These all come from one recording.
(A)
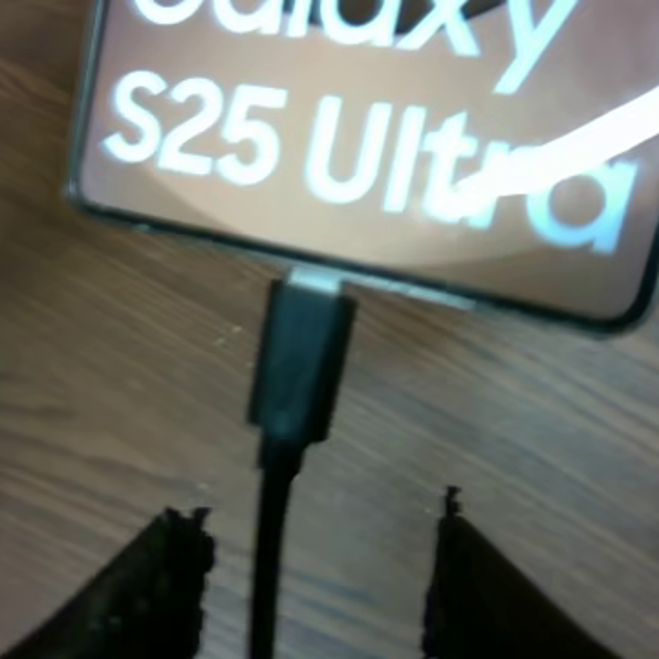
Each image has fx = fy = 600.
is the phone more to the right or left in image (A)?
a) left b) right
b
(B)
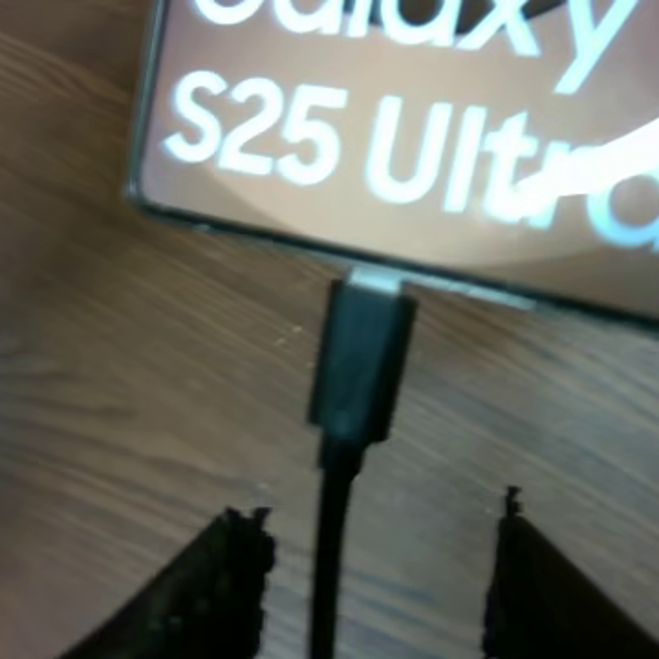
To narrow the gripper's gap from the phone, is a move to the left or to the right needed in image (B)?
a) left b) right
b
